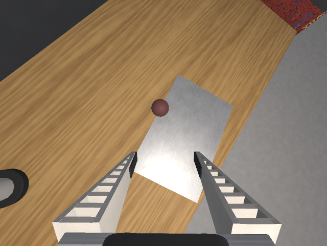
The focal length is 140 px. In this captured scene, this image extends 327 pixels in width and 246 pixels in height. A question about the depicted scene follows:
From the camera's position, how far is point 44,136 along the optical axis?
0.41m

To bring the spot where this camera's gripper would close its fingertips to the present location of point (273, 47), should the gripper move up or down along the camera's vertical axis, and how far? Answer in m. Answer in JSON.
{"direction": "up", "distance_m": 0.385}

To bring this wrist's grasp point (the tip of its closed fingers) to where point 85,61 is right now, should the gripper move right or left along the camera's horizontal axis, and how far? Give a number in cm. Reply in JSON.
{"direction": "left", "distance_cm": 26.2}

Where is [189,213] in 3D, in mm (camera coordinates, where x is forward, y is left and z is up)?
(442, -80, -277)

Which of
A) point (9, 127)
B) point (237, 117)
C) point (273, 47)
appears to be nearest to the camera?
point (9, 127)

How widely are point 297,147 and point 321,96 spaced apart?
0.77 metres

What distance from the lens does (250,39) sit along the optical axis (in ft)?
2.10

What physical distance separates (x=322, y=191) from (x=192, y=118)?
1.84 m

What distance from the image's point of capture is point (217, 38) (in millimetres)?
603

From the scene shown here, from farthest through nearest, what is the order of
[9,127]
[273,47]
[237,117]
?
[273,47]
[237,117]
[9,127]

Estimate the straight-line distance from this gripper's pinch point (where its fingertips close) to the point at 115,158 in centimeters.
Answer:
32.3

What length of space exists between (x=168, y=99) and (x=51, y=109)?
0.36 meters

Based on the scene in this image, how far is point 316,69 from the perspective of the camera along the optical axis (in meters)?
1.72

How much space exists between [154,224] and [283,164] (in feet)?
4.99

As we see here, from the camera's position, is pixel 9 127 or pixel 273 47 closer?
pixel 9 127

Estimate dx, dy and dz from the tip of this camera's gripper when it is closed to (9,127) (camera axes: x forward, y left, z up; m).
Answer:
(0.242, 0.428, 0.022)

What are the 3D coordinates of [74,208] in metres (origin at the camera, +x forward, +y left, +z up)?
(0.077, 0.048, -0.046)

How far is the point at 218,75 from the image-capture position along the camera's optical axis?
22.29 inches

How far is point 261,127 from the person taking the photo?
55.33 inches

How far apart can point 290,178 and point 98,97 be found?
1783mm

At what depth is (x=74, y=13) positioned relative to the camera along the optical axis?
57.5 centimetres

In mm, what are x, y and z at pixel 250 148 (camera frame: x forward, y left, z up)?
(1332, -807, -241)

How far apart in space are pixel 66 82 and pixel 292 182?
1.90 m

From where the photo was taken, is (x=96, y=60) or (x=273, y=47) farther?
(x=273, y=47)

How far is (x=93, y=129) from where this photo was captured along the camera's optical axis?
43.6 centimetres

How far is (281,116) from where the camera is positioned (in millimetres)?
1480
